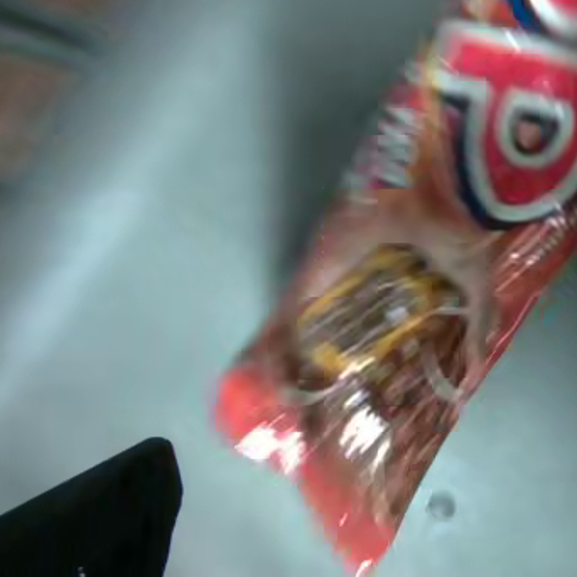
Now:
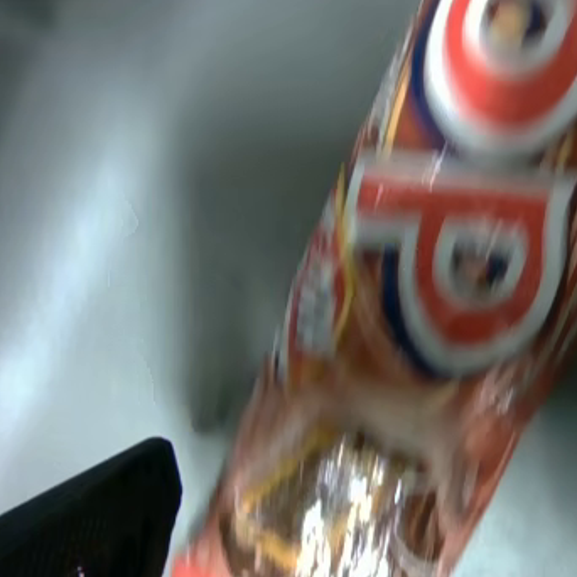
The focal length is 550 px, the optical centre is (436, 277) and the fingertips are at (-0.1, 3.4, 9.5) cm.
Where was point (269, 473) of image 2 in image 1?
[333, 287]
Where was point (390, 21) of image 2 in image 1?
out of view
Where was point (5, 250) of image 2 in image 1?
[140, 85]
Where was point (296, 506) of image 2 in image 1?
[353, 316]
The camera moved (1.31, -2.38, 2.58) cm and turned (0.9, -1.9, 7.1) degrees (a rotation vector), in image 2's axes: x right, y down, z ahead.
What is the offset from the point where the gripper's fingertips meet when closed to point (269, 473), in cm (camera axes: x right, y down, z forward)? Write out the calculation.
In image 1: (333, 287)
Lens distortion: small
With the camera's turn undone = (333, 287) rotated by (-0.9, 1.9, -7.1) degrees = (354, 307)
Disparity in y = 307 − 473 = -166 px
Pixels from centre = 307 − 277 = 30 px
Depth = (focal length × move down − pixels from centre × move ahead) / disparity = (550 × (-2.38) − 30 × 2.58) / (-166) = (-1309 − 77.4) / (-166) = -1386.4 / (-166) = 8.4 cm
Right of the camera = (x − centre x) × depth / focal length = (269 − 436) × 8.4 / 550 = -2.6 cm
Down from the camera = (y − centre y) × depth / focal length = (473 − 277) × 8.4 / 550 = 3.0 cm
Offset = (right, down, depth) − fingertips = (-2.6, 3.0, 8.4) − (-0.1, 3.4, 9.5) = (-2.5, -0.4, -1.1) cm
Is that point where the fingertips would close? maybe
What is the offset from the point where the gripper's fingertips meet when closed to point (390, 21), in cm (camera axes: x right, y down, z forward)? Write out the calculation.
In image 1: out of view, so can't triangulate
Depth by eye ≈ 8.6 cm
Right of the camera = (x − centre x) × depth / focal length = (390 − 436) × 8.6 / 550 = -0.7 cm
Down from the camera = (y − centre y) × depth / focal length = (21 − 277) × 8.6 / 550 = -4.0 cm
Offset = (right, down, depth) − fingertips = (-0.7, -4.0, 8.6) − (-0.1, 3.4, 9.5) = (-0.6, -7.4, -0.9) cm
Is that point where the fingertips would close? no
